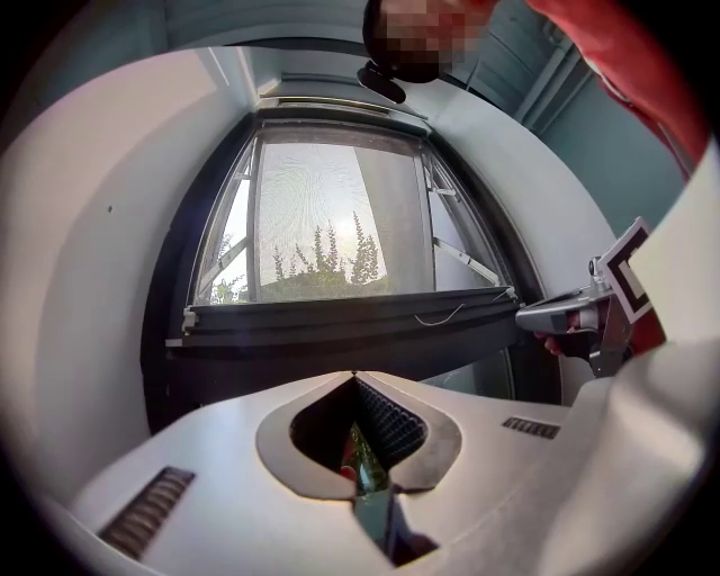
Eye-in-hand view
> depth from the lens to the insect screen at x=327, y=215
The depth of the insect screen at x=327, y=215 is 0.575 m.
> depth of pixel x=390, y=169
The depth of pixel x=390, y=169 is 0.634 m.
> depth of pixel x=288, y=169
The depth of pixel x=288, y=169 is 0.530 m.
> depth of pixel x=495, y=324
The depth of pixel x=495, y=324 is 0.296 m.
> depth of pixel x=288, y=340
The depth of pixel x=288, y=340 is 0.202 m.
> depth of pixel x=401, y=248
The depth of pixel x=401, y=248 is 0.653 m.
